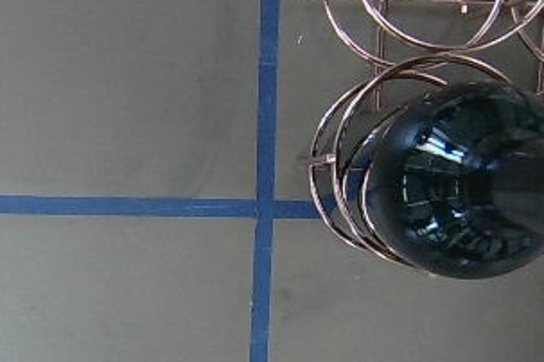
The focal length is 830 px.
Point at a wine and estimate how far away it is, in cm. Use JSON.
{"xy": [478, 174], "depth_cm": 26.1}
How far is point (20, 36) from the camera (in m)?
0.438
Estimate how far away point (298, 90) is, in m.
0.443
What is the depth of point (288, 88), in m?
0.443
